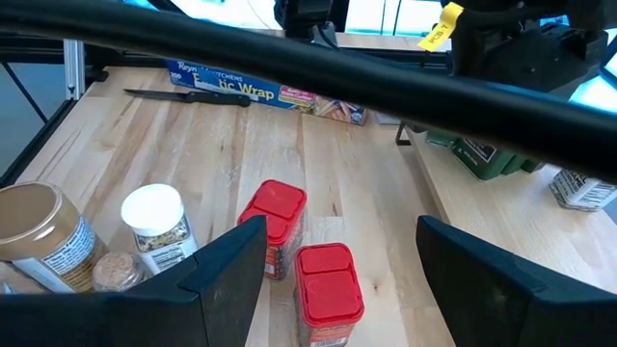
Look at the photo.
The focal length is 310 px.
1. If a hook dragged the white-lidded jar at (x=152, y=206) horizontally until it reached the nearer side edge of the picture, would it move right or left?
left
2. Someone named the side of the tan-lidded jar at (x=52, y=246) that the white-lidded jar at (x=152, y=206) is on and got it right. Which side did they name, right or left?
right
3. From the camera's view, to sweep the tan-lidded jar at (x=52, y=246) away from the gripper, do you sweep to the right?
no
